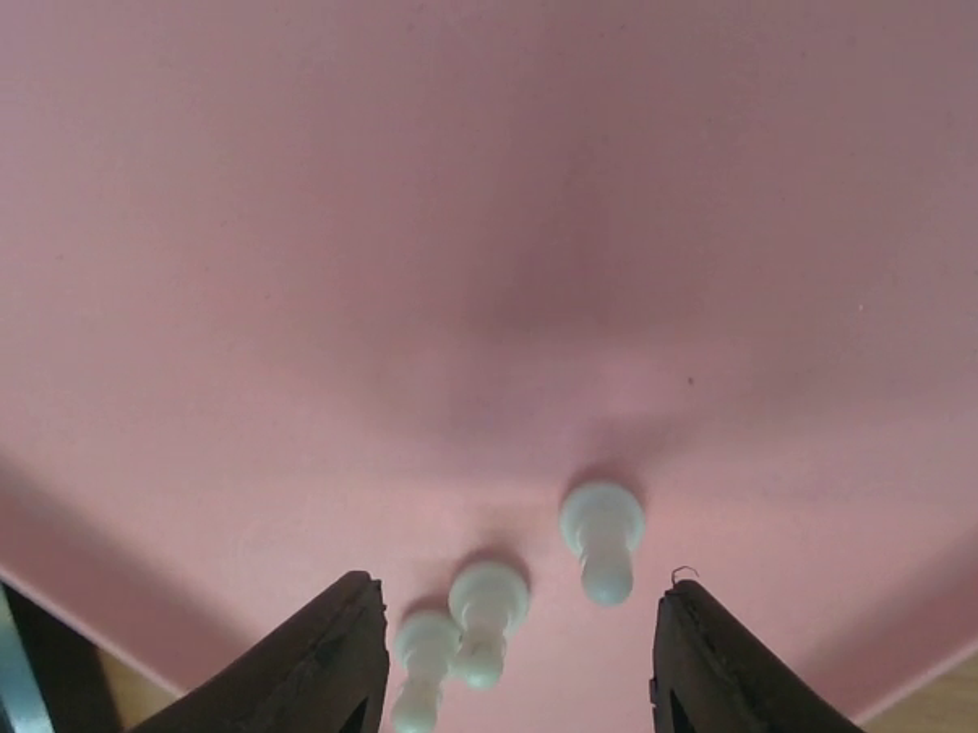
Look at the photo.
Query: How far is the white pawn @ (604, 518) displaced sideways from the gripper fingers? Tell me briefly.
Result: Just about 1.4cm to the right.
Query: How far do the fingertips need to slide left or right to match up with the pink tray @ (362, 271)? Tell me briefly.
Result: Should be 2.9cm to the left.
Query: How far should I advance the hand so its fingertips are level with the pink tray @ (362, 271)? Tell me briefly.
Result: That'd be 3.5cm.
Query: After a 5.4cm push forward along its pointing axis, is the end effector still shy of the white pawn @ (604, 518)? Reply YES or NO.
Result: NO
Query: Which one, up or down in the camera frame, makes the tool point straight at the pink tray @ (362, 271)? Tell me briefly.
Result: Shift up, then it points at the pink tray @ (362, 271).
